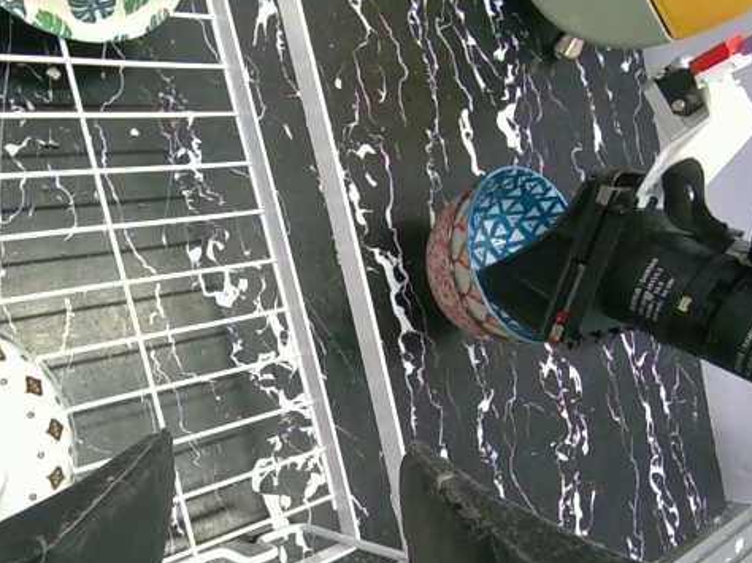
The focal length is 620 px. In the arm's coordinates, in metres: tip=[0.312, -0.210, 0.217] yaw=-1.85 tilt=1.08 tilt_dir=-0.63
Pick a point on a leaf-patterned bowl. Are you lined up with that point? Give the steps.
Leaf-patterned bowl: pixel (92, 15)
Where the gripper would land if lowered vertically: (76, 442)
Error right in the image ≈ -0.017 m (as if seen from straight overhead; perspective puts the point's pixel right of the landing spot)
Error up in the image ≈ 0.192 m
Image right, in the arm's axes = (cos(yaw), sin(yaw)) = (cos(-1.85), sin(-1.85)) = (-0.276, -0.961)
Image up, in the arm's axes = (-sin(yaw), cos(yaw)) = (0.961, -0.276)
Move = error right · image right + error up · image up = -0.017 · (-0.276, -0.961) + 0.192 · (0.961, -0.276) = (0.189, -0.037) m
Target = tip + move = (0.312, -0.210) + (0.189, -0.037) = (0.501, -0.247) m
Length of the move = √(0.189² + (-0.037)²) = 0.193 m
Lined up (within 0.02 m)? 0.193 ≥ 0.02, so no
